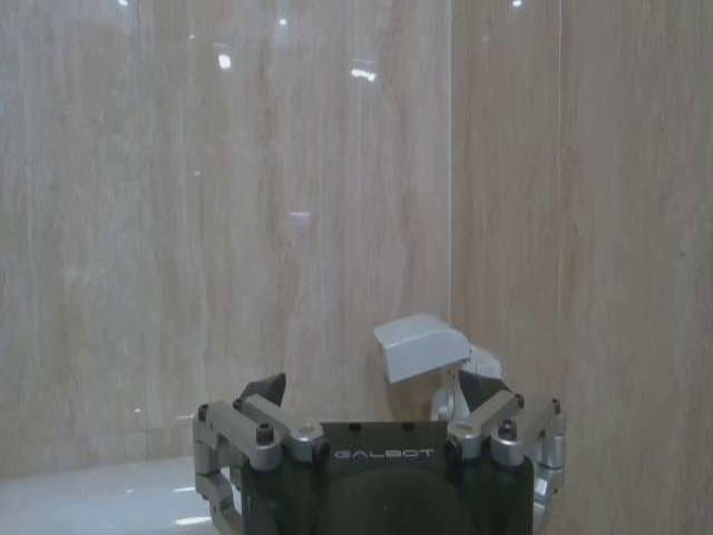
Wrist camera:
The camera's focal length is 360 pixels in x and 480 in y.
**Question:** Do you think point 585,394 or point 428,167 is closer to the camera?
**Answer:** Point 585,394 is nearer the lens.

**Question:** Do you think point 114,415 or point 458,464 is closer to the camera?
**Answer:** Point 458,464 is nearer the lens.

**Question:** Please estimate how far point 29,158 lies from point 585,394.
**Answer:** I get 67.9 centimeters.

**Question:** Estimate how far from the lens point 355,370 is.
**Answer:** Maybe 54.1 centimeters.

**Question:** From this vantage point, how far off is point 332,94?
**Answer:** About 54.7 centimeters from the camera.

**Question:** Estimate depth: point 29,158.
**Answer:** Roughly 47.5 centimeters.

